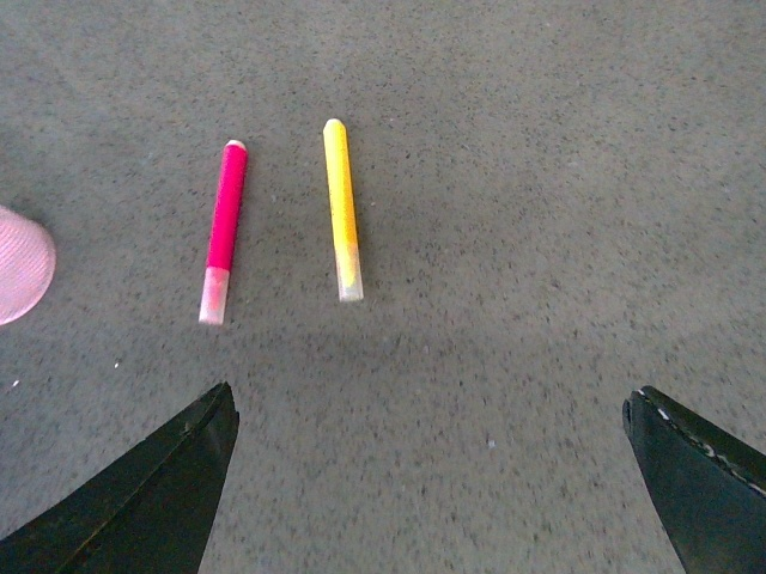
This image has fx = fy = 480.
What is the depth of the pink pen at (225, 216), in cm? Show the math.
Real span ≈ 13.1 cm
Endpoints: (209, 323), (237, 141)
Span in pixels = √((237 − 209)² + (323 − 141)²) = 184 px
Depth = focal length × real span / span in pixels = 480 × 13.1 / 184 = 34.2 cm
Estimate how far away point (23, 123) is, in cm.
37.9
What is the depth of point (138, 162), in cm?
35.7
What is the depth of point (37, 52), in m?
0.396
